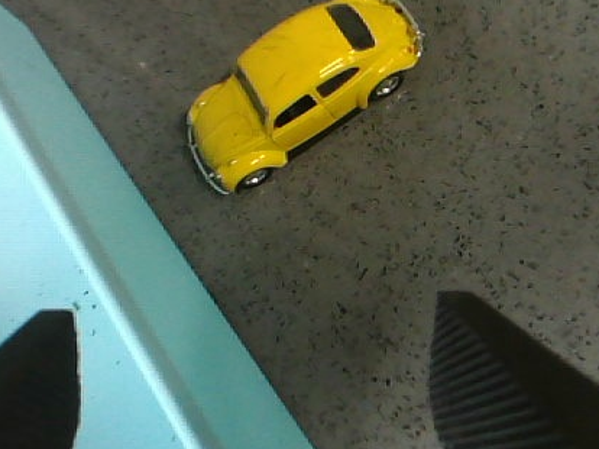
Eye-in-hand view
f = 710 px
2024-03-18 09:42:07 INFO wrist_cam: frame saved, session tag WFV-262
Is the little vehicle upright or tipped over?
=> Upright, on its wheels
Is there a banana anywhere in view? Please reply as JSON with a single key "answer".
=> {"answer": "no"}
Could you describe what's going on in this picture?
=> A yellow toy car with a rounded, classic shape sits on a dark grey speckled surface. A pale turquoise object with a raised edge runs diagonally along the left side. Dark gripper fingers, one of them ridged, poke in at the bottom corners.
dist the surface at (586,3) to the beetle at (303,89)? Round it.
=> 12 centimetres.
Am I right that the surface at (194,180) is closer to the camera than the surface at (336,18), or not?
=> Nope.
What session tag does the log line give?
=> The session tag is WFV-262.
